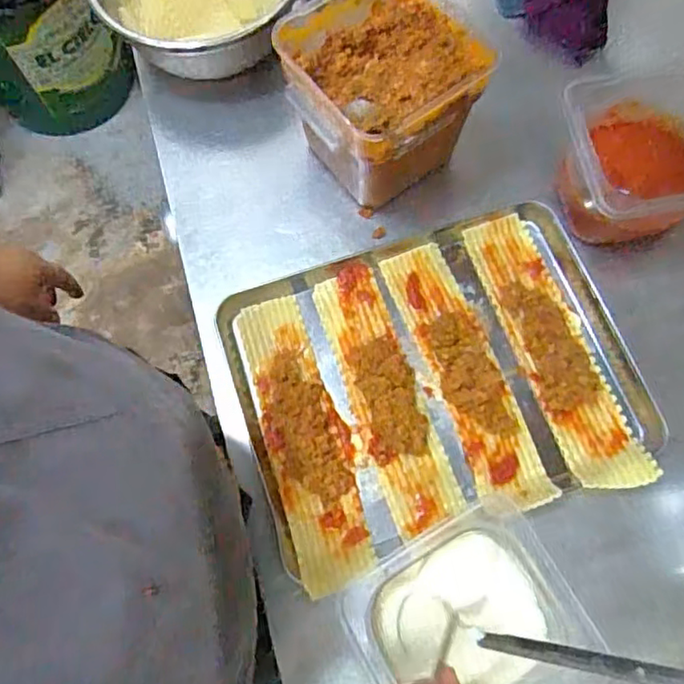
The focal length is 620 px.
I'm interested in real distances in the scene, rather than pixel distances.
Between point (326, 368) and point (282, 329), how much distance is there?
64mm

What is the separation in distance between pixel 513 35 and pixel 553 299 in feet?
1.282

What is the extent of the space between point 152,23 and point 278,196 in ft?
0.958

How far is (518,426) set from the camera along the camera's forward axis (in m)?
0.644

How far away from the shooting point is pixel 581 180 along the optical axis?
653 mm

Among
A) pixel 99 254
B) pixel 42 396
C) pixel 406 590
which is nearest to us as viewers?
pixel 42 396

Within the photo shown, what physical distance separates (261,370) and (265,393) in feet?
0.099

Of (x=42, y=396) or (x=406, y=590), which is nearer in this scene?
(x=42, y=396)

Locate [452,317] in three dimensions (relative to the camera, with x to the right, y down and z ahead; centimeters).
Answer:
(12.0, -2.9, 67.0)

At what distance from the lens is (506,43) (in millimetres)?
806

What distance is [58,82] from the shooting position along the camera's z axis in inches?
54.19

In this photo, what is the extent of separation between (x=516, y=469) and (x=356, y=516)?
0.165 metres

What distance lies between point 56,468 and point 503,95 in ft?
2.540

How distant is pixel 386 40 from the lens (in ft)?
2.043

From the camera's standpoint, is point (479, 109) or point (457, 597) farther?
point (479, 109)

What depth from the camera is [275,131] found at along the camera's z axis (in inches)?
29.81

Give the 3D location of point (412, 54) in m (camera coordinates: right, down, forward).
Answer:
(0.074, -0.302, 0.619)

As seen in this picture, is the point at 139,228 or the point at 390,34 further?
the point at 139,228

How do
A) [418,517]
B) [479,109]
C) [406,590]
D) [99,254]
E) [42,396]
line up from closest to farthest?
[42,396]
[406,590]
[418,517]
[479,109]
[99,254]

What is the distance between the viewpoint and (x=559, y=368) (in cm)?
64.8

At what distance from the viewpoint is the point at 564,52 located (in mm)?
786

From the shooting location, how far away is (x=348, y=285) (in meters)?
0.692

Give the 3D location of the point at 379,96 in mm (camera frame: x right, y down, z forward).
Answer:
(40, -262, 633)
